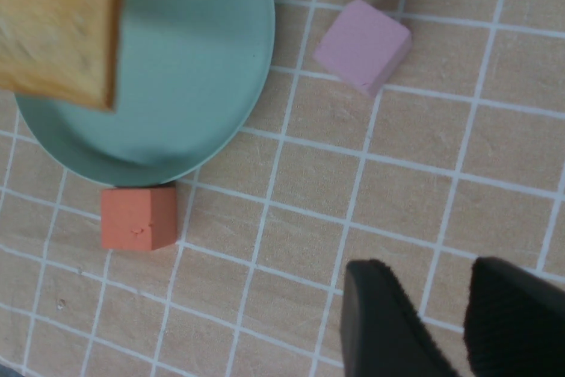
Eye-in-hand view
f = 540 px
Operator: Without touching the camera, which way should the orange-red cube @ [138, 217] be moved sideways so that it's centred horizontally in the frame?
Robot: Right
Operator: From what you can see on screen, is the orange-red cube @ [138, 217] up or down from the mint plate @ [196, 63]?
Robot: Down
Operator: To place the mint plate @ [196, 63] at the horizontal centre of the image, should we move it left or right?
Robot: Right
